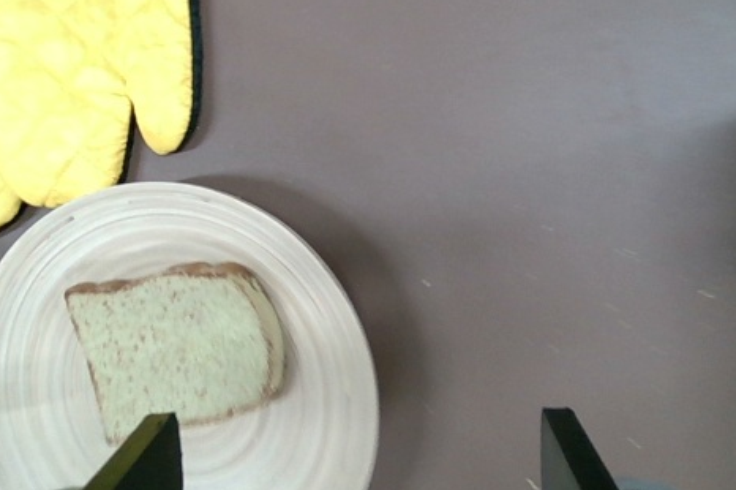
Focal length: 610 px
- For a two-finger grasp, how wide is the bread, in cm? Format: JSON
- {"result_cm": 13.9}
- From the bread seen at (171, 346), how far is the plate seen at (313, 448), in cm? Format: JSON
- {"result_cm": 11.9}
